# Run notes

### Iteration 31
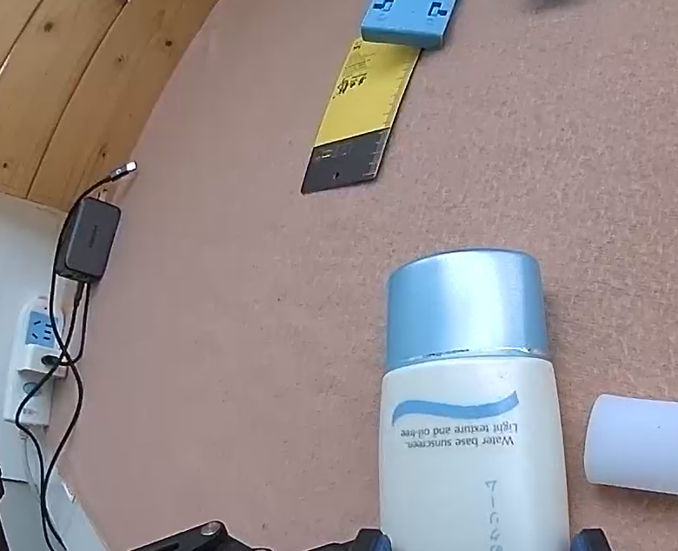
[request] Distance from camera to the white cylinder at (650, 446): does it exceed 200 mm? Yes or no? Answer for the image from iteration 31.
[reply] No.
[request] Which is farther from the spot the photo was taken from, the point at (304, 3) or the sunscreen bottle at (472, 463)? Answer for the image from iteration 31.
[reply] The point at (304, 3).

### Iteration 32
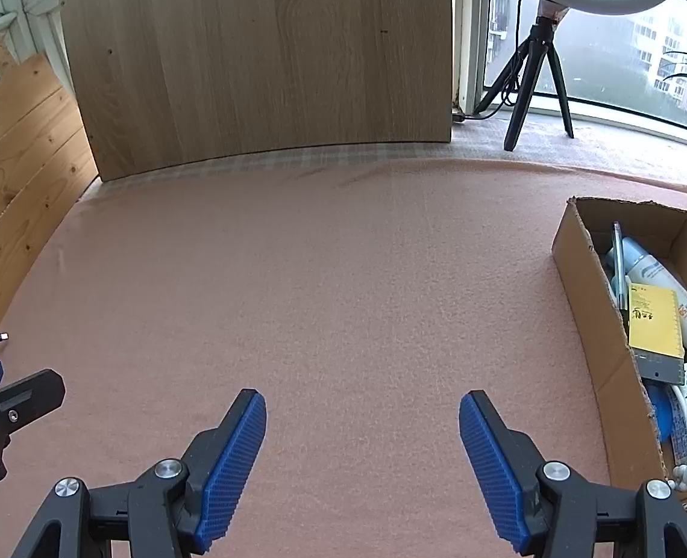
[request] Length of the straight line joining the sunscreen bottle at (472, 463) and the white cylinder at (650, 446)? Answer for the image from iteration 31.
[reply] 40 mm.
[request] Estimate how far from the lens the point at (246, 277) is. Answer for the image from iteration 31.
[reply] 259 mm.
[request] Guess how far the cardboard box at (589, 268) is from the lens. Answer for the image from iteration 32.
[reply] 233 mm.
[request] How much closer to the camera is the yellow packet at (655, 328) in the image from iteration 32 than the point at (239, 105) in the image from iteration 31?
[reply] 144 mm.
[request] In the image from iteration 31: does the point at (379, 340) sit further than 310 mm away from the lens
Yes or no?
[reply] No.
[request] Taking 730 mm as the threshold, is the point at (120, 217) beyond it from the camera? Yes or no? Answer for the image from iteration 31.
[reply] No.
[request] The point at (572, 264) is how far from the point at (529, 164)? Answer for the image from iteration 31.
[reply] 40 mm.
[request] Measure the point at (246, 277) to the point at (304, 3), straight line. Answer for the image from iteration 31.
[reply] 214 mm.
